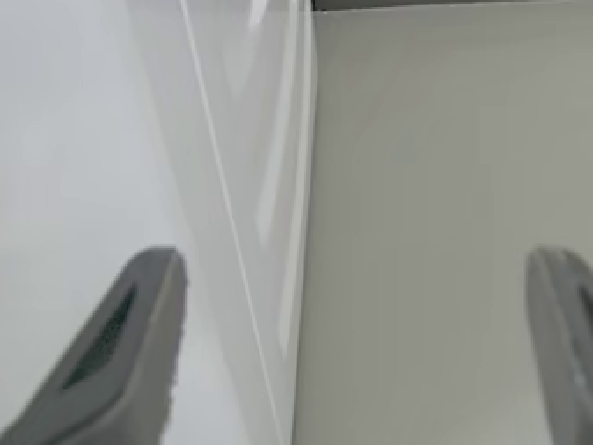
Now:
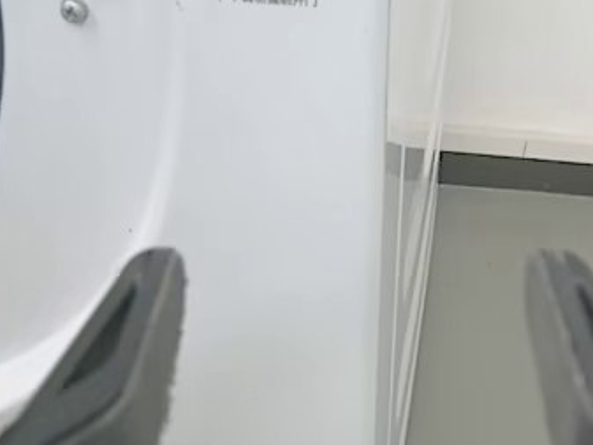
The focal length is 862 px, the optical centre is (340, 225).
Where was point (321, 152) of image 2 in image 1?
out of view
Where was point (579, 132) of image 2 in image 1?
out of view
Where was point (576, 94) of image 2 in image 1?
out of view
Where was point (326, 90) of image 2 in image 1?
out of view
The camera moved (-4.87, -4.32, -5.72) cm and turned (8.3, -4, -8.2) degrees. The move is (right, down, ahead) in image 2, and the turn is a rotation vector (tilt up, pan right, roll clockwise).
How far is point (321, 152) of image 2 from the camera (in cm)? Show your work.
In image 1: out of view, so can't triangulate
Depth by eye ≈ 27.0 cm
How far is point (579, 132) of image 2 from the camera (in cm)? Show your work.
In image 1: out of view, so can't triangulate
Depth by eye ≈ 91.8 cm
